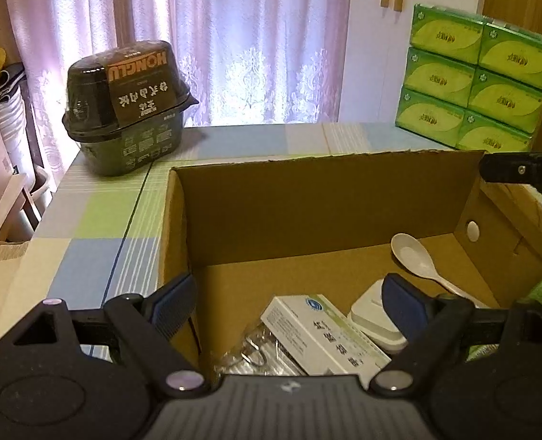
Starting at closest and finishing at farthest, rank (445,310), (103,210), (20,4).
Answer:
1. (445,310)
2. (103,210)
3. (20,4)

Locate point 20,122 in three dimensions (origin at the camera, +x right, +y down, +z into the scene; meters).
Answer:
(-1.123, -0.403, 1.248)

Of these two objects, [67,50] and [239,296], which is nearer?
[239,296]

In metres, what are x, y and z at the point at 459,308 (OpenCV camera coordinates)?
(0.058, 0.029, 0.097)

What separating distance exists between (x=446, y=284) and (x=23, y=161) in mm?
1705

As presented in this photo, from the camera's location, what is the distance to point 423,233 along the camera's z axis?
0.455 m

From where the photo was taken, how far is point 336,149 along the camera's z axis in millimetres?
661

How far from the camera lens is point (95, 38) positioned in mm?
1172

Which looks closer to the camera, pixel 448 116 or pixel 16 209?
pixel 448 116

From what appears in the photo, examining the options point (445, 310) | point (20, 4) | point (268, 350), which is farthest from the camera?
point (20, 4)

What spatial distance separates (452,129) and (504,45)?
0.635ft

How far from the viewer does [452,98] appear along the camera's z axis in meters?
0.559

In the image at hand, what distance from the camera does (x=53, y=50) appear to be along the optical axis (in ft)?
3.991

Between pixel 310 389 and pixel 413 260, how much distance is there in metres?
0.397

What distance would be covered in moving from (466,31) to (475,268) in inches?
15.72

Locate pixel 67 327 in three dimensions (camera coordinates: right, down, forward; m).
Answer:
(-0.059, 0.032, 0.088)

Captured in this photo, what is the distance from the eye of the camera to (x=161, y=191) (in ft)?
1.783

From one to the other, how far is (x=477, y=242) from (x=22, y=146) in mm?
1707

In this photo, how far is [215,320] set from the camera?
0.372 m

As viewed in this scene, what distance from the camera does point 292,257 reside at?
43.5cm

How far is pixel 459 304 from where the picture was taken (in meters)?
0.101

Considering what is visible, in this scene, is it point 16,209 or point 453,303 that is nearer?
point 453,303

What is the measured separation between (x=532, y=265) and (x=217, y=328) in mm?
357
